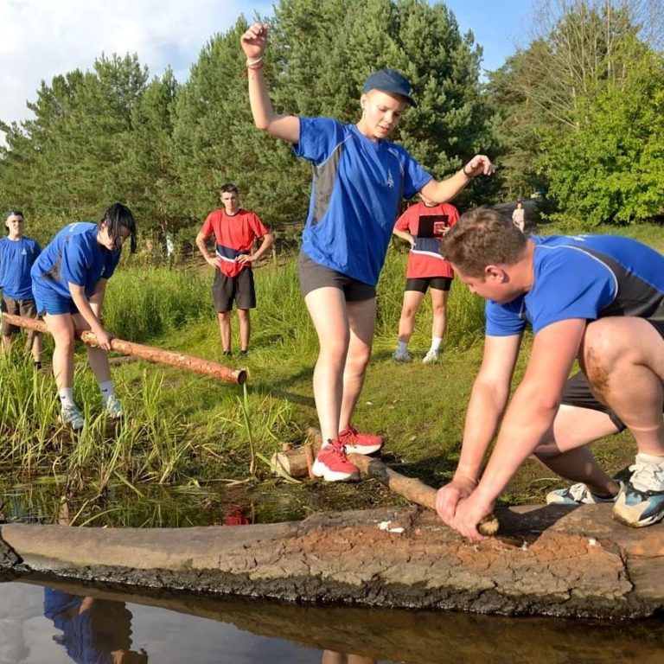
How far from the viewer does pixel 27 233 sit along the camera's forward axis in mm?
20281

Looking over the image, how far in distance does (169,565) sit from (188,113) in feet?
87.0

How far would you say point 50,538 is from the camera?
3.59 meters

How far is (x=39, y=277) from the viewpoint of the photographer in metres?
6.11

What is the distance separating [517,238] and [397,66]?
18687 mm

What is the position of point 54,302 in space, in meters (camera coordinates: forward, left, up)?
(6.12, 2.13, 0.23)

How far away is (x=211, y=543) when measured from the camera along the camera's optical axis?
3.36m

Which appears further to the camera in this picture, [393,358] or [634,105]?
[634,105]

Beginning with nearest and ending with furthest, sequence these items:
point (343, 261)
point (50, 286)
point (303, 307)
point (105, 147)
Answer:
point (343, 261), point (50, 286), point (303, 307), point (105, 147)

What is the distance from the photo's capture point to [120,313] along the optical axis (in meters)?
11.4

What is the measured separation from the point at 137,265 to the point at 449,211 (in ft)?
29.7

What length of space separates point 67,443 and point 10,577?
217cm

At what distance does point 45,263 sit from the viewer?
6.09 meters

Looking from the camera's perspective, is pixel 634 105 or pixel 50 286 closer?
pixel 50 286

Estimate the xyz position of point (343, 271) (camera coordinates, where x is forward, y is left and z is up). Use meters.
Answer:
(4.19, -0.06, 0.32)

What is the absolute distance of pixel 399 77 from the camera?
4098 mm

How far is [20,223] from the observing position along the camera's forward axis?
9.70 meters

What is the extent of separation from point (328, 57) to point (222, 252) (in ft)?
46.3

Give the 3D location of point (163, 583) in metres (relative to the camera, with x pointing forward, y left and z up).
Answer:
(3.36, 0.71, -1.06)

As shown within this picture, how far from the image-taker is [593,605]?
2.93 metres

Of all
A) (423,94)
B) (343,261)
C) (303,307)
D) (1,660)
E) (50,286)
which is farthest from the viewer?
(423,94)

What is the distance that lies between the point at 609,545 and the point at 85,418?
11.8 feet

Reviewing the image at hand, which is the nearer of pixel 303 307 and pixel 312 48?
pixel 303 307
